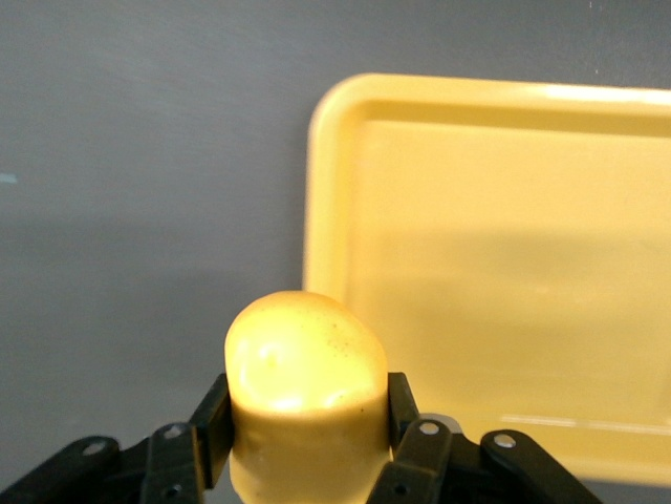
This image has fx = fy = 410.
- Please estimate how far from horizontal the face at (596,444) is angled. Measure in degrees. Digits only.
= 44
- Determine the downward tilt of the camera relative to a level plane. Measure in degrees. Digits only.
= 76
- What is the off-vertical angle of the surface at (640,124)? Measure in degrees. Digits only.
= 33
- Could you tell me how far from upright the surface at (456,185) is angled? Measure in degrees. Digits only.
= 89
